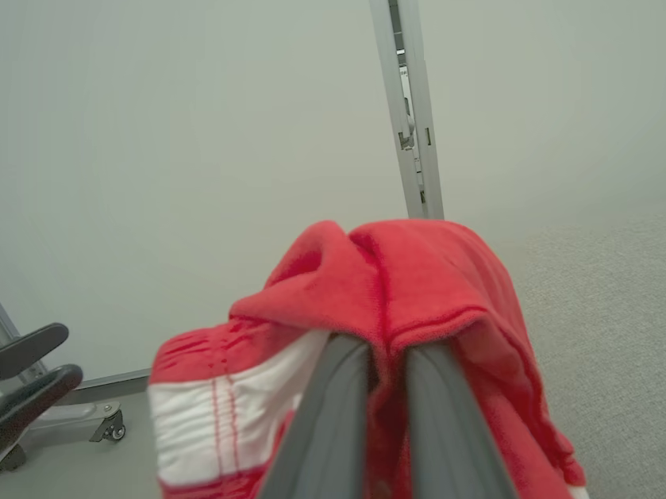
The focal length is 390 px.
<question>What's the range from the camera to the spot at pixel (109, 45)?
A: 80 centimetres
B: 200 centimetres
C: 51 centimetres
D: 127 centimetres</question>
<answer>A</answer>
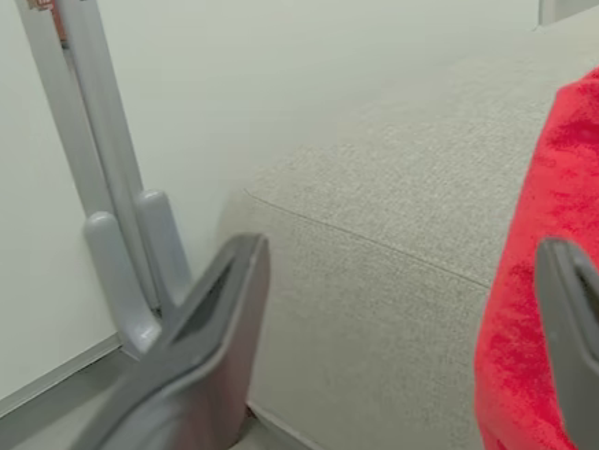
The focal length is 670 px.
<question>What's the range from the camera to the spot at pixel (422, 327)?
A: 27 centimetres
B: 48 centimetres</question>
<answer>B</answer>
